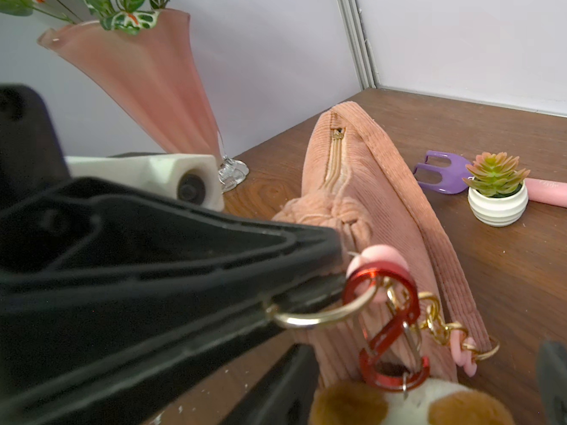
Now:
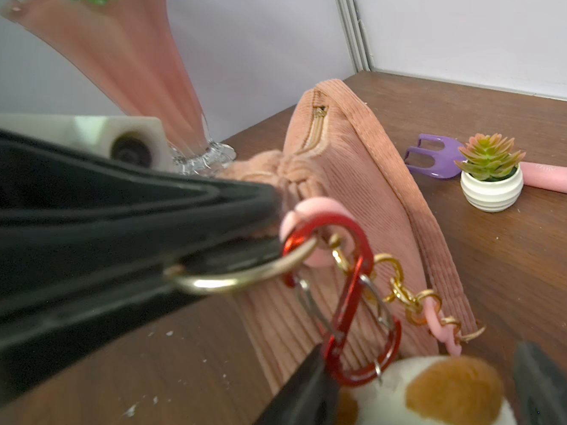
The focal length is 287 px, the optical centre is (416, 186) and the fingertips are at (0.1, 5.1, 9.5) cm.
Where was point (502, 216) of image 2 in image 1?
[508, 230]
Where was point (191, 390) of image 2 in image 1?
[214, 399]
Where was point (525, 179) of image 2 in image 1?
[530, 195]
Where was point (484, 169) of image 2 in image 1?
[491, 186]
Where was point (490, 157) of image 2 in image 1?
[496, 175]
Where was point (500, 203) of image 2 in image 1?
[506, 218]
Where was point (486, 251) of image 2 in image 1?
[494, 264]
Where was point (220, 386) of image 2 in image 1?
[242, 396]
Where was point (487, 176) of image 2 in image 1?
[494, 192]
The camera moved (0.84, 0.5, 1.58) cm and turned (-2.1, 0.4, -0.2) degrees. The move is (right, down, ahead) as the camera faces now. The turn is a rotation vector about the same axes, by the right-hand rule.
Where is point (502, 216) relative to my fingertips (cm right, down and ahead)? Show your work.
In image 1: (508, 230)
Lens distortion: small
Without the rotation = (508, 230) rotated by (2.1, -0.4, 0.2) degrees = (505, 220)
Shift in y = 220 - 216 = 4 px, too small to triangulate
Depth ≈ 30.9 cm
Right of the camera ≈ 9.1 cm
Down from the camera ≈ 3.0 cm
Offset = (right, down, depth) - fingertips = (9.1, 3.0, 30.9) - (0.1, 5.1, 9.5) = (9.0, -2.1, 21.4) cm
If I closed now, would that point be between the fingertips? no
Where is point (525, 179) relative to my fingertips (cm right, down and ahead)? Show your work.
In image 1: (530, 195)
Lens distortion: small
Without the rotation = (530, 195) rotated by (2.1, -0.4, 0.2) degrees = (528, 185)
Shift in y = 185 - 179 = 6 px, too small to triangulate
Depth ≈ 32.6 cm
Right of the camera = (x - centre x) * depth / focal length = (525 - 416) * 32.6 / 287 = 12.4 cm
Down from the camera = (y - centre y) * depth / focal length = (179 - 186) * 32.6 / 287 = -0.8 cm
Offset = (right, down, depth) - fingertips = (12.4, -0.8, 32.6) - (0.1, 5.1, 9.5) = (12.3, -5.9, 23.1) cm
If I closed now, would that point be between the fingertips? no
